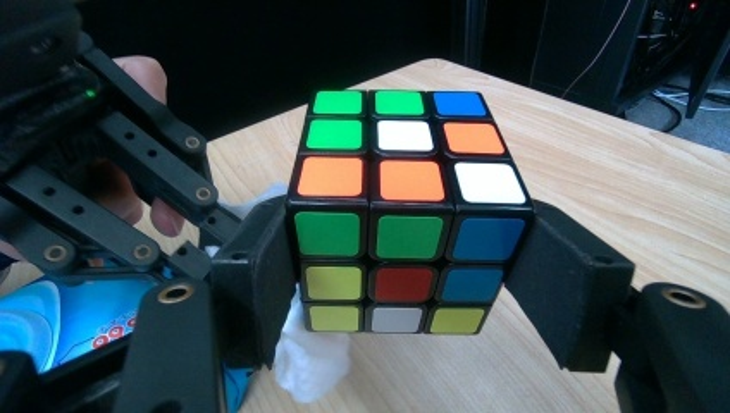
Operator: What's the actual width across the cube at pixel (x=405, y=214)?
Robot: Approx. 2.0 in.
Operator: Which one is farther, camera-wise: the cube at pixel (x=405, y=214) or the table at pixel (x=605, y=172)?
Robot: The table.
